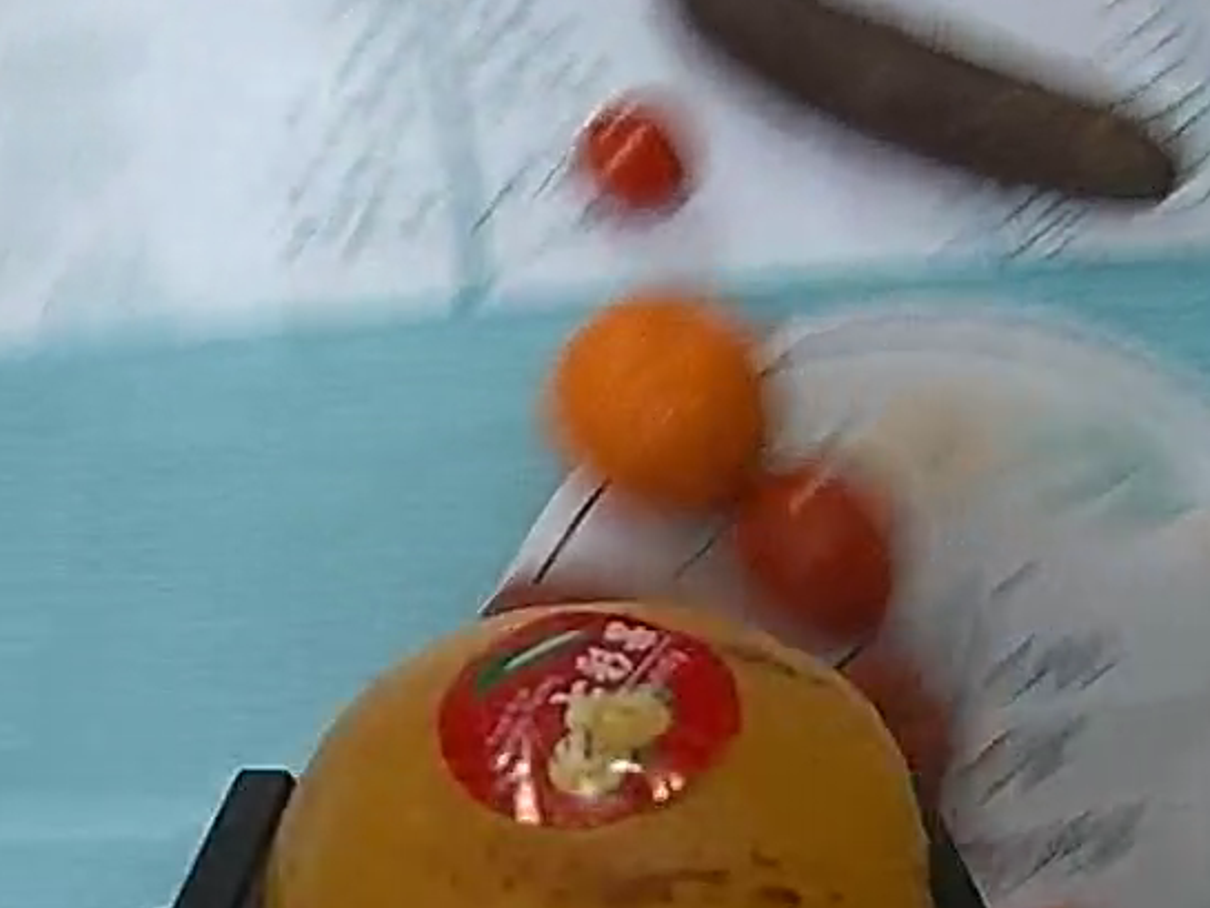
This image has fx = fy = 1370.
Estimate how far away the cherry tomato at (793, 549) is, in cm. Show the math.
True size ≈ 2.9 cm
Opposite edges: (735, 549), (893, 549)
Apparent size = 893 - 735 = 158 px
Distance = focal length × true size / apparent size = 1370 × 2.9 / 158 = 25.1 cm
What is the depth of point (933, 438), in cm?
28.2
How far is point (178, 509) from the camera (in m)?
0.275
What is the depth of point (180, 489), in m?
0.277
